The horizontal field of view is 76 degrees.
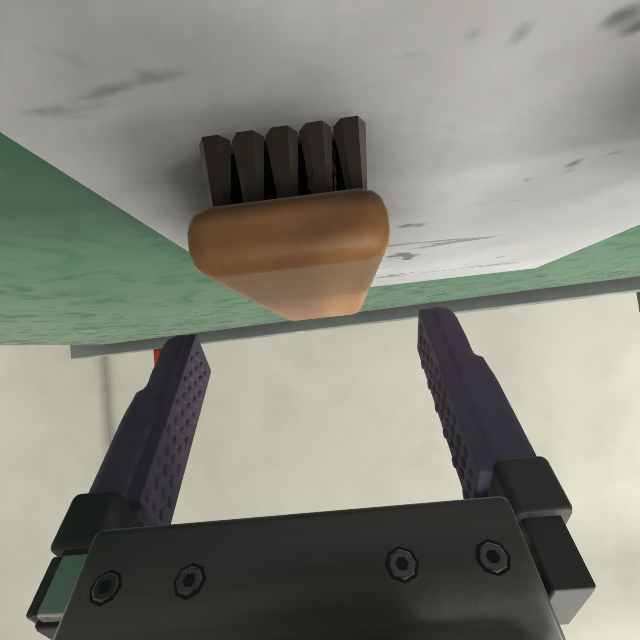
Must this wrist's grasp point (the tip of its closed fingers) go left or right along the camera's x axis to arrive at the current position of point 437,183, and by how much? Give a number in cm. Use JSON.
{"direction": "right", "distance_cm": 4.3}

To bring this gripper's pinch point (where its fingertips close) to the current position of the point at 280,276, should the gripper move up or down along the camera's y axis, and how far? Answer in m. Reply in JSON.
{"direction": "up", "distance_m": 0.017}

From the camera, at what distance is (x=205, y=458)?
1162mm

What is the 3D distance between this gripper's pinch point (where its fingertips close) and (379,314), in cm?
50.5

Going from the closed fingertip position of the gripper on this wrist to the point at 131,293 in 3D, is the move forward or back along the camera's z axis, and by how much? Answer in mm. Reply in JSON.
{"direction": "forward", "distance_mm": 154}

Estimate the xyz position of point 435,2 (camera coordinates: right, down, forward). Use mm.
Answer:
(18, -49, 63)

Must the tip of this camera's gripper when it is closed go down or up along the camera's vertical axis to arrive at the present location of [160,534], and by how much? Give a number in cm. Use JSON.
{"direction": "down", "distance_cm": 2.8}

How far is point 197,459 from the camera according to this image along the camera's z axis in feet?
3.832

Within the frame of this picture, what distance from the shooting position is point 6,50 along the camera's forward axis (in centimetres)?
6.3

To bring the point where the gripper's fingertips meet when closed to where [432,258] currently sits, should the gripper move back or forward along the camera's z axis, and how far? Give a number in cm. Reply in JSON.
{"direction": "forward", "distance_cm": 13.0}

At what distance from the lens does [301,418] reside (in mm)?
1103

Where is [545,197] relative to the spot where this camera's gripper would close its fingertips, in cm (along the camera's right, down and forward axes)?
(9.4, -5.6, 3.2)

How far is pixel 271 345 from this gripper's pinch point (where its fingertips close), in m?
1.014

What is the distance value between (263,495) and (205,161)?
1156 millimetres

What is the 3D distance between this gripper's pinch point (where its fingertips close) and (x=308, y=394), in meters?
0.992

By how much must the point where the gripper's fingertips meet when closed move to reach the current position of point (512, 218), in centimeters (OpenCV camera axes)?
(9.3, -5.4, 5.8)

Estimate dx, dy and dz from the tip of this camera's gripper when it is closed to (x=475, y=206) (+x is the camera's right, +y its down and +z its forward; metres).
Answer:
(0.067, -0.053, 0.034)

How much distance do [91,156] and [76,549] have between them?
0.084m

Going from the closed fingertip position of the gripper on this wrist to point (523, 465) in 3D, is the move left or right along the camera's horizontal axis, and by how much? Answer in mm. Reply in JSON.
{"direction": "right", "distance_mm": 42}

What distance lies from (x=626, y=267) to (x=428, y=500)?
30.50 inches
